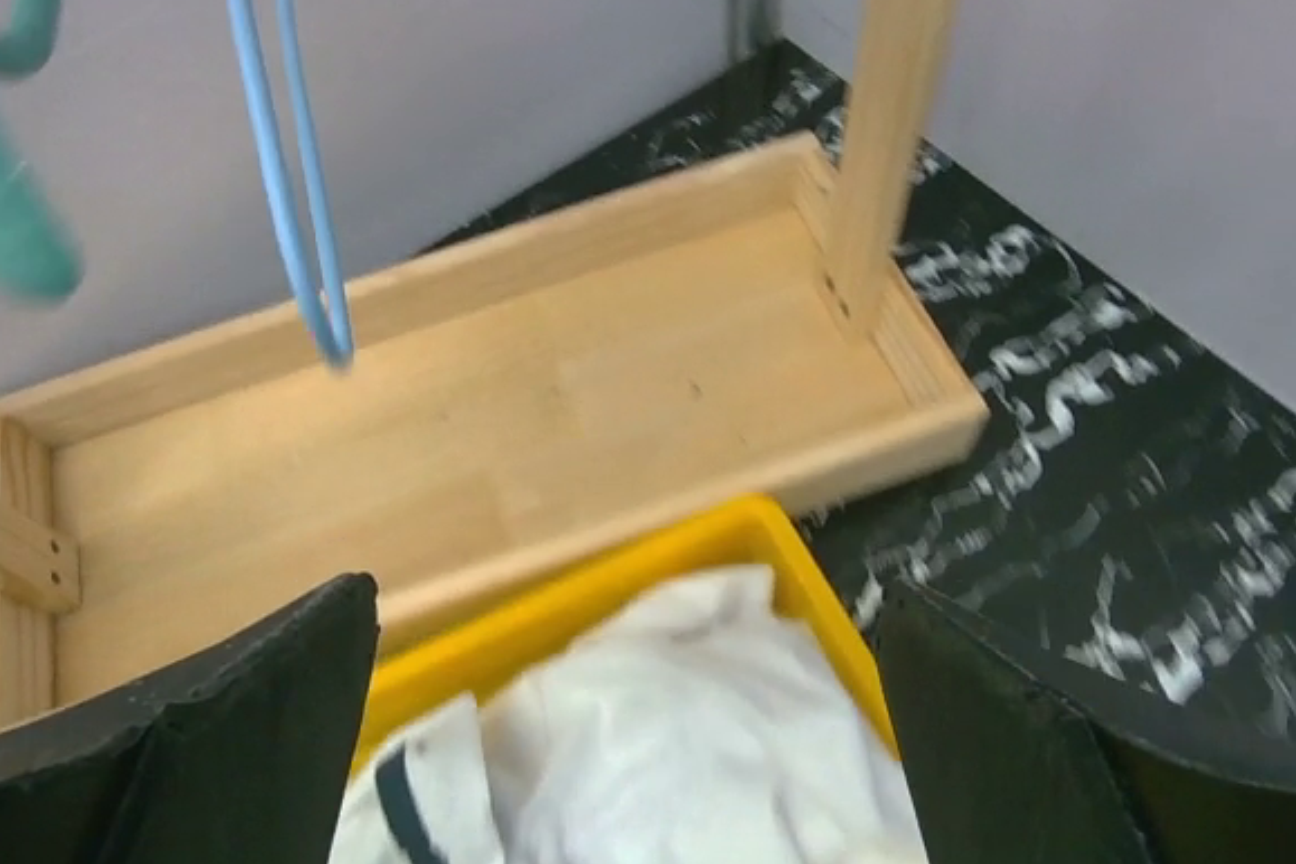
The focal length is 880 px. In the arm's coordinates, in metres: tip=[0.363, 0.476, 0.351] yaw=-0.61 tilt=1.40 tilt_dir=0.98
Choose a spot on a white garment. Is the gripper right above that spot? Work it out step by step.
White garment: at (677, 800)
Where the gripper would land: (681, 837)
Gap right in the picture: about -0.001 m
Gap up in the picture: about 0.015 m
Picture right, in the arm's axes = (cos(yaw), sin(yaw)) = (cos(-0.61), sin(-0.61)) = (0.820, -0.573)
Picture up, in the arm's axes = (-sin(yaw), cos(yaw)) = (0.573, 0.820)
Move = gap right * picture right + gap up * picture up = -0.001 * (0.820, -0.573) + 0.015 * (0.573, 0.820) = (0.008, 0.013) m
Target = tip + move = (0.363, 0.476) + (0.008, 0.013) = (0.371, 0.489) m
Distance to move = sqrt(0.008^2 + 0.013^2) = 0.015 m
Lined up (within 0.02 m)? 0.015 < 0.02, so yes
